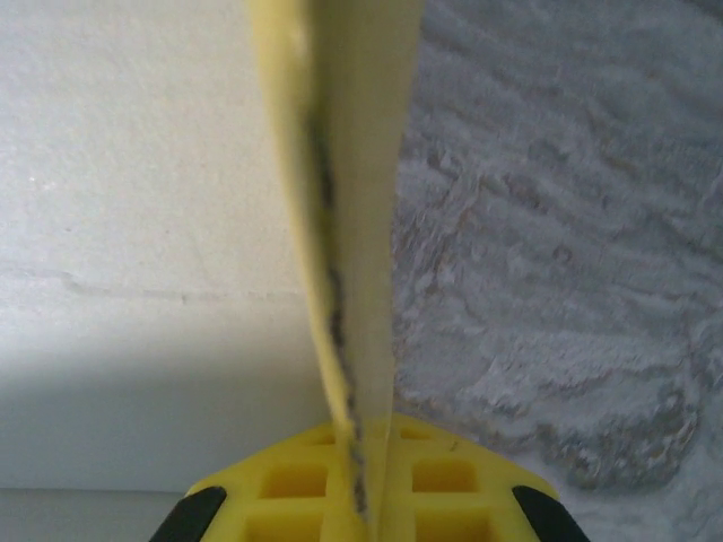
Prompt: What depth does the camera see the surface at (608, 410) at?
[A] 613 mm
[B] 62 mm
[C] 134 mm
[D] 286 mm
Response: D

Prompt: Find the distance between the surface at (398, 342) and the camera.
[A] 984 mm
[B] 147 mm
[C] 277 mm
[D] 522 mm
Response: C

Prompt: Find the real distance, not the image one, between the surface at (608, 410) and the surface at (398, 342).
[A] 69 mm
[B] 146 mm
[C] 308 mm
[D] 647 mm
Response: B

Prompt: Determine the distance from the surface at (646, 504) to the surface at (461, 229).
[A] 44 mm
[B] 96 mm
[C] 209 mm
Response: C

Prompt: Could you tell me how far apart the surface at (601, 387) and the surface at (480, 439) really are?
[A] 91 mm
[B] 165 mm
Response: A

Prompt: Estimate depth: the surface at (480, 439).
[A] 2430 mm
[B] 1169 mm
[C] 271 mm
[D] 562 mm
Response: C

